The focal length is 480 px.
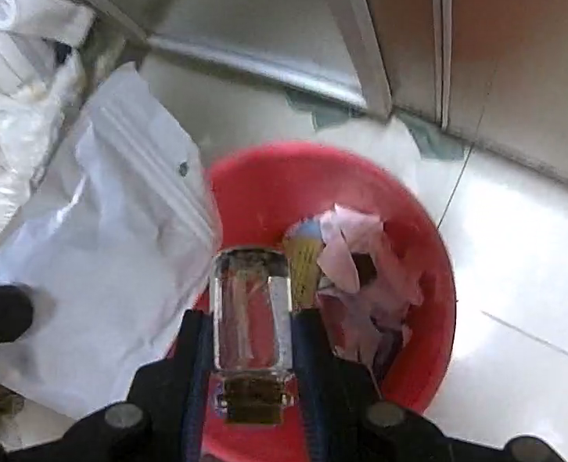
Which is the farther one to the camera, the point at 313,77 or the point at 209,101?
the point at 209,101

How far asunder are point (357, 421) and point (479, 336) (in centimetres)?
44.4

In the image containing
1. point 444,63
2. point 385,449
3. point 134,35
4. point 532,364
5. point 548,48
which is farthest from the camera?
point 134,35

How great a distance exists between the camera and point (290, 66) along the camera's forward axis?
0.481 meters

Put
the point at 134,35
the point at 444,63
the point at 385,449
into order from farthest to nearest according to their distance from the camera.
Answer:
the point at 134,35 → the point at 444,63 → the point at 385,449

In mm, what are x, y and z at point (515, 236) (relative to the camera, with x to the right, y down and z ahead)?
(247, 8, 468)

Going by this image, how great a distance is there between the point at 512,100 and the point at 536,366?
0.964 ft

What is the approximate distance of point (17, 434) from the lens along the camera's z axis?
60.1 centimetres

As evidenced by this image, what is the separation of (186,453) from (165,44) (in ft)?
1.852

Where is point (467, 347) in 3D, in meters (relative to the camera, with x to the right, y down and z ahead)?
(0.197, 0.126, 0.477)

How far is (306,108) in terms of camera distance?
0.537 meters

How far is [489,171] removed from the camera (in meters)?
0.479

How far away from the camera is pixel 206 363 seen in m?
0.108

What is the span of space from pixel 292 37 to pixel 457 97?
15.2 cm

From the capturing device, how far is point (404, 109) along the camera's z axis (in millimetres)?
467

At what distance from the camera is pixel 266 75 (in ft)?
1.671

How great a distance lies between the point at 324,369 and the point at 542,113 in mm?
311

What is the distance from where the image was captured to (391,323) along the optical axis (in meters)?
0.387

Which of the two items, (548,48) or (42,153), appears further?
(42,153)

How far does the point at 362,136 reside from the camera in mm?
519

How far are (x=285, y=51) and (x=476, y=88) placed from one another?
18.9 centimetres

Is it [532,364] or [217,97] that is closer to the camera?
[532,364]

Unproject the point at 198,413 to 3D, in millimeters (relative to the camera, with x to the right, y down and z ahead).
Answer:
(-17, 39, 94)
